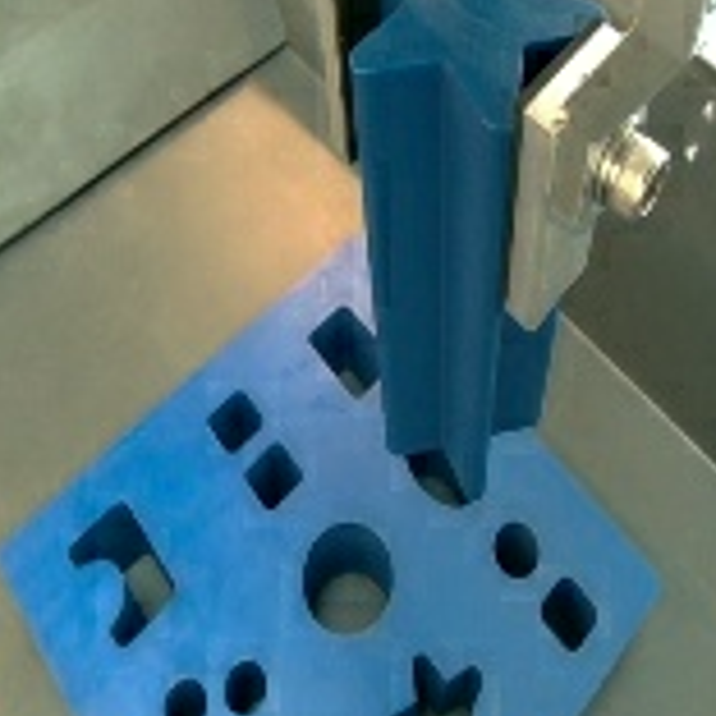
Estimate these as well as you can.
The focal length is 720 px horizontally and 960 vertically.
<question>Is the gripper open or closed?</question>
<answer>It looks closed on the blue piece it's holding.</answer>
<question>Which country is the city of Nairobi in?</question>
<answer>Kenya.</answer>
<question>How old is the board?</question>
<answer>I can't tell its age from the photo.</answer>
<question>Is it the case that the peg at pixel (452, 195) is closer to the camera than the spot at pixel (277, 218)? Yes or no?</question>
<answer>Yes.</answer>
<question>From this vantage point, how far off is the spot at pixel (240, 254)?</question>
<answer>20 inches.</answer>
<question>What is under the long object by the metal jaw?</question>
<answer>A blue board with holes.</answer>
